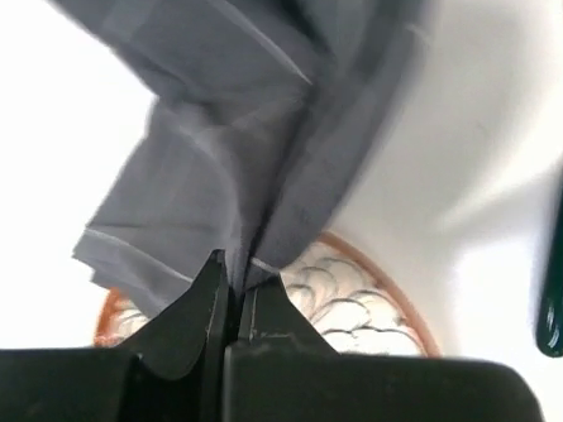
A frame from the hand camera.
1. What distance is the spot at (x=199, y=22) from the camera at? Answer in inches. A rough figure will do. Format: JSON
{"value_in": 10}
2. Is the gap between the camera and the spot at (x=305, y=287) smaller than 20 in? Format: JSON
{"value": true}
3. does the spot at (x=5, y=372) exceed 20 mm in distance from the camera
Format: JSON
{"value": true}
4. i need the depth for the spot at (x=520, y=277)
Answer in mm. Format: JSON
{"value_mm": 243}
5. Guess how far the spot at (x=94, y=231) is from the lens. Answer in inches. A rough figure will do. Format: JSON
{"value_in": 12}
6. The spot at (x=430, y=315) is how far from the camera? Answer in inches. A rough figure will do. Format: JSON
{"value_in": 10}
